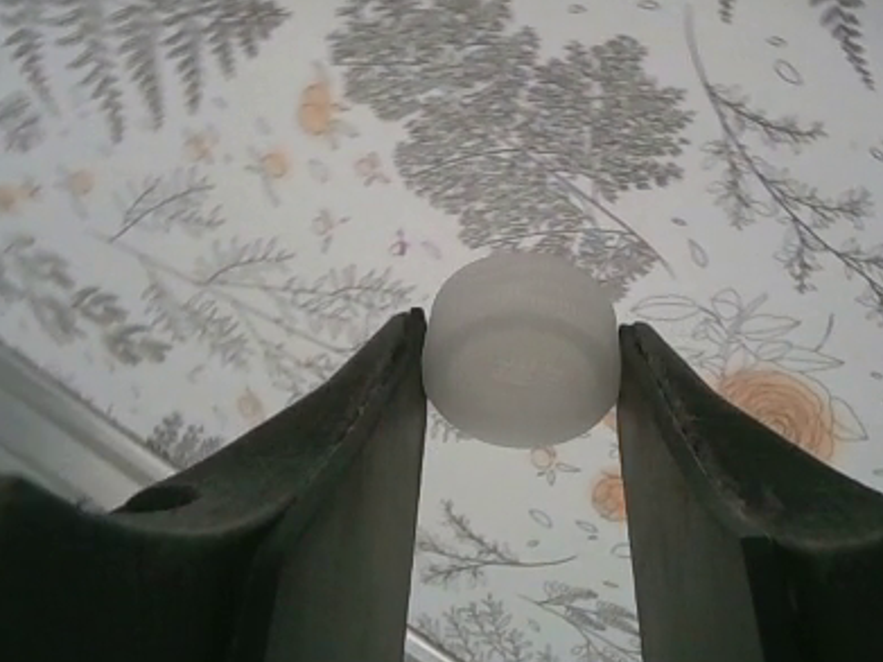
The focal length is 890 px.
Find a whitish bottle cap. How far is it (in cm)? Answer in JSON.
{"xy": [522, 346], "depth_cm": 13.3}
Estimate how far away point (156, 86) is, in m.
0.318
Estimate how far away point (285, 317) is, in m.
0.324
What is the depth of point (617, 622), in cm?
31.0
